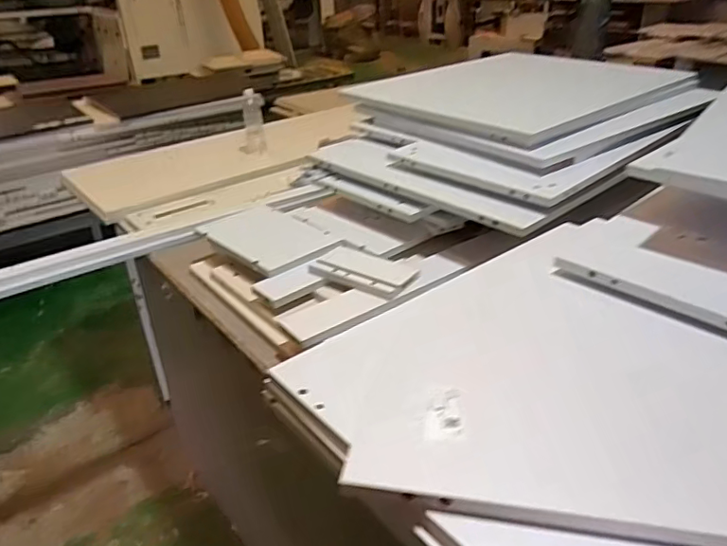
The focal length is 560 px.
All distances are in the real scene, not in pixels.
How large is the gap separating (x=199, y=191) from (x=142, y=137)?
131.9cm

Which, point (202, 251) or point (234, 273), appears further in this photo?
point (202, 251)

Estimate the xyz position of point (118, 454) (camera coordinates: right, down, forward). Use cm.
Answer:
(-75.3, 55.8, 171.9)

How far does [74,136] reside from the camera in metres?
2.504

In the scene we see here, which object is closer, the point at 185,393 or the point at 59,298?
the point at 185,393

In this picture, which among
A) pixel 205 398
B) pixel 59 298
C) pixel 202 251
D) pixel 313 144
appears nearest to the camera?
pixel 202 251

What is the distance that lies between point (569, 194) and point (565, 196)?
15 mm

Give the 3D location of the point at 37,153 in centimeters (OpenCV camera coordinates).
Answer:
(-141.6, -52.0, 242.4)

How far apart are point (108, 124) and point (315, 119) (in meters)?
1.308

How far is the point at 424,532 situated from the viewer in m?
0.480

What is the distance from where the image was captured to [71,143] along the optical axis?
2500 millimetres

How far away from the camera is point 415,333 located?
0.724 metres

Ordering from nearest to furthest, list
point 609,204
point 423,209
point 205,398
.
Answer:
point 609,204
point 423,209
point 205,398

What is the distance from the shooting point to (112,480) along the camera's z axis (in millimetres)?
1657

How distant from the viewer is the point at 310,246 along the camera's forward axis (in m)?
1.165

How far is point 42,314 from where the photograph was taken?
2344 millimetres

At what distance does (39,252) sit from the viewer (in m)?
2.474

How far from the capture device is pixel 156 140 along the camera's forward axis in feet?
8.907

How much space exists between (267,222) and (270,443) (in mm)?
477

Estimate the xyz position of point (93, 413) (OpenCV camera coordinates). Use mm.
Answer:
(-902, 469, 1864)

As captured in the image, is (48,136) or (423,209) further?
(48,136)

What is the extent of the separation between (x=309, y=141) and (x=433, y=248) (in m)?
0.798

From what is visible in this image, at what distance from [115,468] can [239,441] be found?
0.402 m
